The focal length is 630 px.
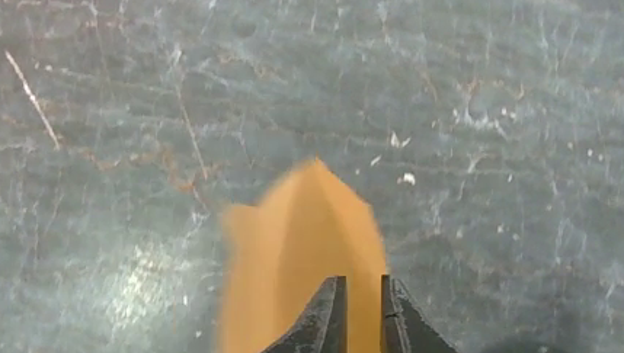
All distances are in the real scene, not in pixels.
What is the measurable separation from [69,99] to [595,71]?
329mm

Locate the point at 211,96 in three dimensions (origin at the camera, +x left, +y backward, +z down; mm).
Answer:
(60, -394, -48)

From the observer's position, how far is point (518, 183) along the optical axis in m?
0.382

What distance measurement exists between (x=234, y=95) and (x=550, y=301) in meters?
0.231

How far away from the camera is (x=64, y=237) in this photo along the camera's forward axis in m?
0.380

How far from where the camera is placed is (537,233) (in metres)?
0.376

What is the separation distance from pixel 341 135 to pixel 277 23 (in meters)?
0.082

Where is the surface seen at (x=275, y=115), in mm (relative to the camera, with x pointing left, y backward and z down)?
(21, -392, -37)

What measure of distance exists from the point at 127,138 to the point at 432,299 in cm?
20.8

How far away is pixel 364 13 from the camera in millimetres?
403

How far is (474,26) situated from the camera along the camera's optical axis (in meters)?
0.401

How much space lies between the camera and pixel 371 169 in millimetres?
385

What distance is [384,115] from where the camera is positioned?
0.391 m

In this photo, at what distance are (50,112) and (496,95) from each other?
0.897ft

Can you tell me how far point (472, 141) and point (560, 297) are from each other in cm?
11.1

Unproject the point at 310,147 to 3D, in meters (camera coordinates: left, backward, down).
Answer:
(0.000, -0.388, -0.017)

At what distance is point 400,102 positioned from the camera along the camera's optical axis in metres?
0.393

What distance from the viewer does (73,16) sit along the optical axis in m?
0.404
